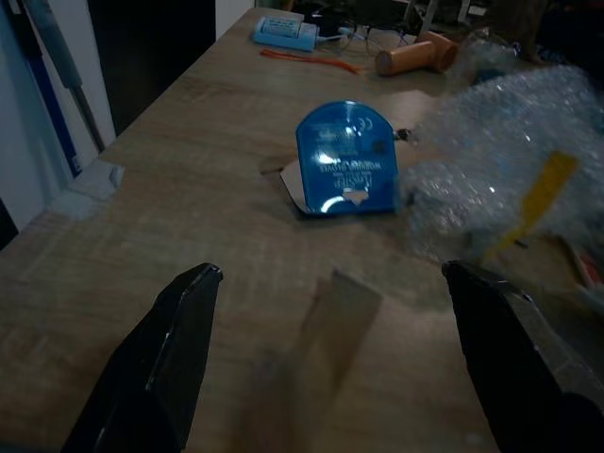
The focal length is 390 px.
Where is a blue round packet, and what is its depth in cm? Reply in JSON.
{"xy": [346, 162], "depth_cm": 26.3}
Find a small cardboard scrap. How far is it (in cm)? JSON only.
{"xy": [336, 312], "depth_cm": 19.9}
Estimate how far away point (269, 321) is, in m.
0.190
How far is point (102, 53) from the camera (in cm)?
78.5
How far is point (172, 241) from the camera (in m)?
0.219
